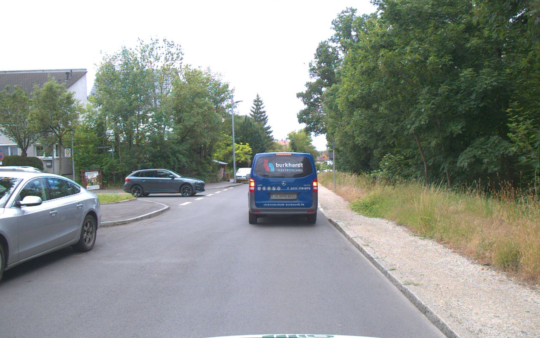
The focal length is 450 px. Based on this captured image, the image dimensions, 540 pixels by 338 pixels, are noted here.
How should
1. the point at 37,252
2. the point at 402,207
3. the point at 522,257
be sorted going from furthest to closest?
1. the point at 402,207
2. the point at 37,252
3. the point at 522,257

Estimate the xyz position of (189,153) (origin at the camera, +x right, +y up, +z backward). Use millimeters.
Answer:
(-7109, 1041, -38056)

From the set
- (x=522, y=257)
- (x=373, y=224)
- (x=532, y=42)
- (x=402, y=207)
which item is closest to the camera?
(x=522, y=257)

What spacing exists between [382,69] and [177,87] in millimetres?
24946

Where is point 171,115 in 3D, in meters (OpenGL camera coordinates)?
(-8.60, 4.03, -38.15)

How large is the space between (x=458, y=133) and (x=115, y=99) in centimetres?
2343

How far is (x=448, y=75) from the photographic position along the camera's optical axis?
19.1 metres

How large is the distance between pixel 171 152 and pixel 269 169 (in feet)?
82.5

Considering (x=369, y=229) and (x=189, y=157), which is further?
(x=189, y=157)

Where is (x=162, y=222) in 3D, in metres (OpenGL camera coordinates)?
(-3.22, -1.54, -13.12)

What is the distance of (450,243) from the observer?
8.36m

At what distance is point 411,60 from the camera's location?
17173 millimetres

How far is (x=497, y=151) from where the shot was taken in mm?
16113

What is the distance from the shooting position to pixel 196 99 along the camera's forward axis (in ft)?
137

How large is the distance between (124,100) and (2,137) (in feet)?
41.2

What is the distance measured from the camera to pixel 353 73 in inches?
911

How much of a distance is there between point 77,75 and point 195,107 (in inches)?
491

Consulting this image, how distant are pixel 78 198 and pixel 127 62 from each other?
26.6 m

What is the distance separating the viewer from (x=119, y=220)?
12436 mm

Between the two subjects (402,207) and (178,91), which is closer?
(402,207)

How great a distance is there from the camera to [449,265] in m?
6.53

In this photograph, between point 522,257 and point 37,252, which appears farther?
point 37,252

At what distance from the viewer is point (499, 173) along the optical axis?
1861cm
